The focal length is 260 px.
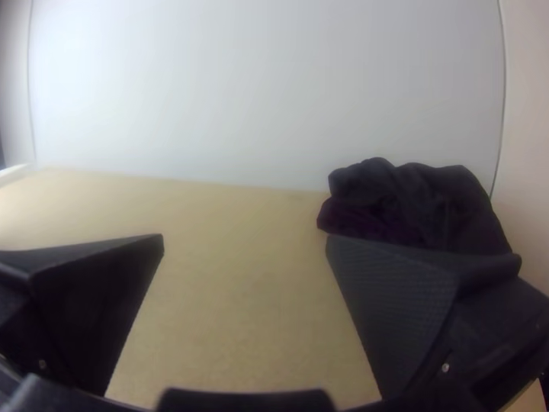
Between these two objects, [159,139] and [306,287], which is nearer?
[306,287]

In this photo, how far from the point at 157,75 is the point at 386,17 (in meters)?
0.652

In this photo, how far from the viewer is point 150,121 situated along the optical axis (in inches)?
27.31

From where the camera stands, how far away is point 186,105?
0.656 metres

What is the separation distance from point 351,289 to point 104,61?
3.113 ft

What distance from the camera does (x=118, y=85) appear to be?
66.2cm

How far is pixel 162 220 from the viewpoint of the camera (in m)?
0.429

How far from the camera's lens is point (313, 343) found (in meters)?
0.224

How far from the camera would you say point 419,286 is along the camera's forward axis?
57mm

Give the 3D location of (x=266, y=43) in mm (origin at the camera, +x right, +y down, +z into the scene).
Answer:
(-12, -397, 555)

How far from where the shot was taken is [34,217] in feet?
1.246

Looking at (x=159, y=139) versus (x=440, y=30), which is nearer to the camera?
(x=440, y=30)

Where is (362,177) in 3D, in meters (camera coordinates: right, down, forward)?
(0.133, -0.040, 0.377)

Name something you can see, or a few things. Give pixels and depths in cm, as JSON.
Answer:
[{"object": "bunched cloth", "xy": [415, 202], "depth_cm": 30.4}]

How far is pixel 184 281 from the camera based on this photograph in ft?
0.974

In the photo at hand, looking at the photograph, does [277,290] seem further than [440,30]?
No

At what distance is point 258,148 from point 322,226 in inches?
13.23

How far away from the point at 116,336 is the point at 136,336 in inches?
7.34
